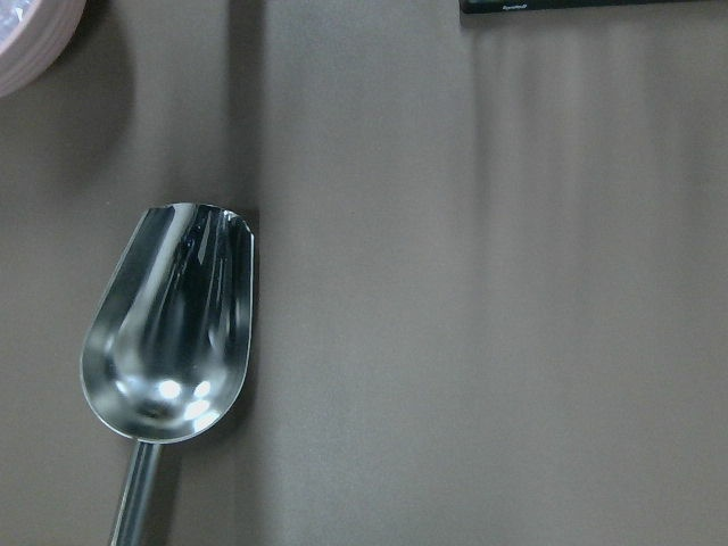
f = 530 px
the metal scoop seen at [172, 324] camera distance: 33 cm
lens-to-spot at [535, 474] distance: 37 cm
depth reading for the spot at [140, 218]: 35 cm
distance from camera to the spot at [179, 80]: 34 cm
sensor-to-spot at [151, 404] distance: 33 cm
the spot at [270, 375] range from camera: 36 cm
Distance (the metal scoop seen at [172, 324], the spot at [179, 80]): 16 cm
